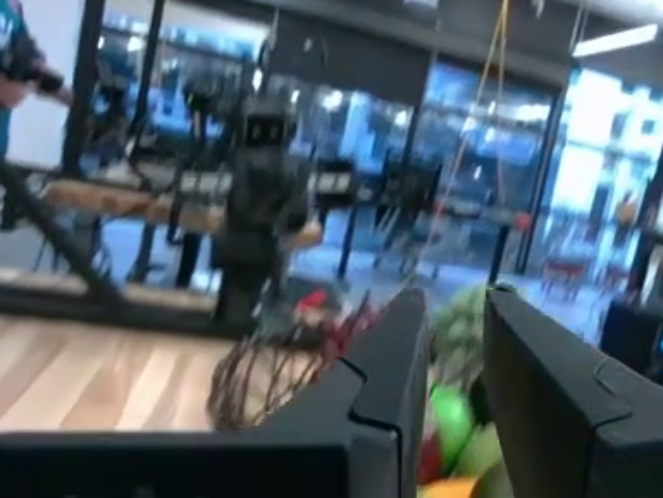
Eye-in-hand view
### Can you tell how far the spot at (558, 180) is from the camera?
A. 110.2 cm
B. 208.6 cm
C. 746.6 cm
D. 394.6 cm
D. 394.6 cm

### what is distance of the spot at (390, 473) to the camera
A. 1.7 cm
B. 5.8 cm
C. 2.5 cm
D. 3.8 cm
B. 5.8 cm

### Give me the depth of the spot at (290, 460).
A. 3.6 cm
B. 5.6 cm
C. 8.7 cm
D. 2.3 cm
A. 3.6 cm

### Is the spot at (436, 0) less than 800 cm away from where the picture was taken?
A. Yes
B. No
A. Yes

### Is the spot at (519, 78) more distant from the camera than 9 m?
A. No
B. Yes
A. No

